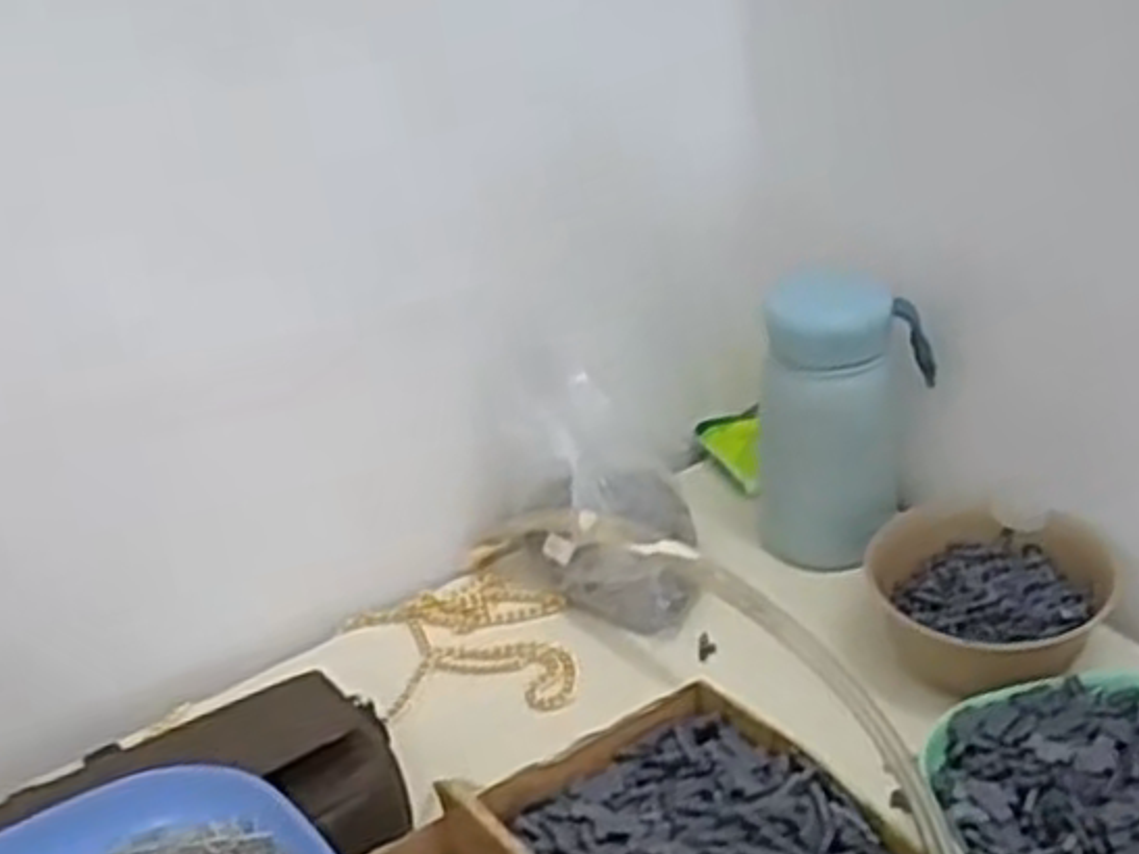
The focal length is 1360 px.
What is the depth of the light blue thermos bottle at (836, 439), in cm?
70.3
